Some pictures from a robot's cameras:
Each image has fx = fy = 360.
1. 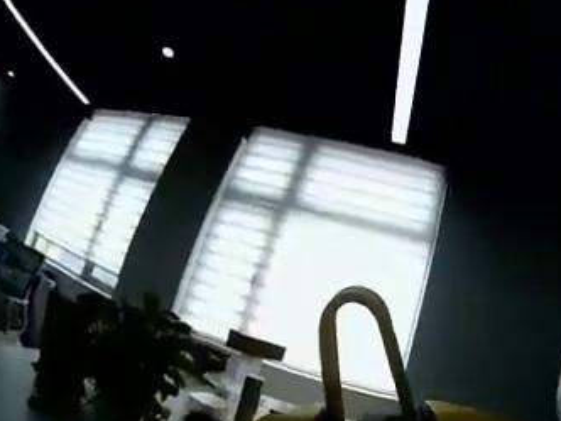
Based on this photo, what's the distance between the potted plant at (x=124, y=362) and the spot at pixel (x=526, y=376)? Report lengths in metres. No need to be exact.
Straight line: 2.2 m.
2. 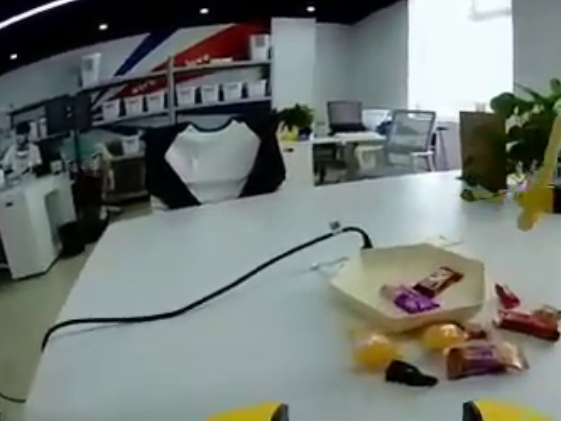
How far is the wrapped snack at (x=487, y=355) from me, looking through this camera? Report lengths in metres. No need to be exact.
The camera is 0.3 m from the wrapped snack at (x=487, y=355).
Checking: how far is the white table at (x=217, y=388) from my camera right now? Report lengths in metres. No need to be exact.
The depth is 0.3 m.
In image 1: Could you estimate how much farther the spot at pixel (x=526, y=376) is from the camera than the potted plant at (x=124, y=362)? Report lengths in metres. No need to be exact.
It's 0.9 m farther away.
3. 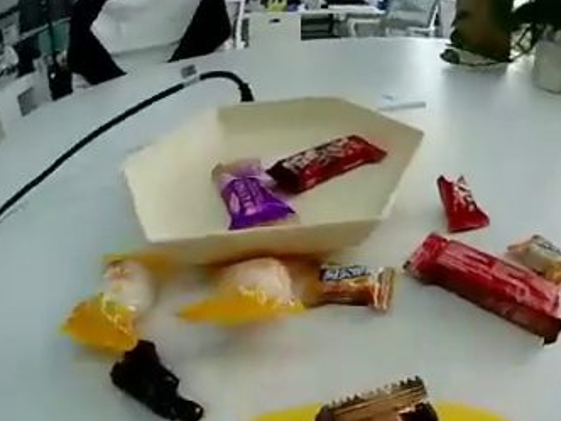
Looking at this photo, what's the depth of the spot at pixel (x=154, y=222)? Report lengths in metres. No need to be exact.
0.2 m or so.
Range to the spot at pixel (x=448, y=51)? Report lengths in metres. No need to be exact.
Approximately 0.6 m.
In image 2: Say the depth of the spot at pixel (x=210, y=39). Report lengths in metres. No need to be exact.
That's 4.7 m.
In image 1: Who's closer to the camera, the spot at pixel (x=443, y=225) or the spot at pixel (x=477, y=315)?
The spot at pixel (x=477, y=315), by the look of it.
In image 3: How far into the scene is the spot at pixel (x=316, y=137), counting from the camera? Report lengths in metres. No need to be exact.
About 0.3 m.
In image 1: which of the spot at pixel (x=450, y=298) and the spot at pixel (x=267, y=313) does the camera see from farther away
My answer is the spot at pixel (x=267, y=313).
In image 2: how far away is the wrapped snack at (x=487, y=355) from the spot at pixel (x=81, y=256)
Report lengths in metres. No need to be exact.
It comes to 3.4 m.
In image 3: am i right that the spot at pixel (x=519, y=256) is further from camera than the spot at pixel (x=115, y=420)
Yes.
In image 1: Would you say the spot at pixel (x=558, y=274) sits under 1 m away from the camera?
No.
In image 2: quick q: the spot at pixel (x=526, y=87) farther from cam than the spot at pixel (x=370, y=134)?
No.
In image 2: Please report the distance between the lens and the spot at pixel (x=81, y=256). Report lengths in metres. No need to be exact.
I'd say 3.0 m.
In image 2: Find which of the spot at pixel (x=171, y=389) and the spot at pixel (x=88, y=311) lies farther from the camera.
Looks like the spot at pixel (x=88, y=311).
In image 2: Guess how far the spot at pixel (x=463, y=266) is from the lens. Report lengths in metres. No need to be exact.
Roughly 0.5 m.
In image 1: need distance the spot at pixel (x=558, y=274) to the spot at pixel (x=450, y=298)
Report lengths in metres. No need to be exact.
About 0.8 m, straight-line.
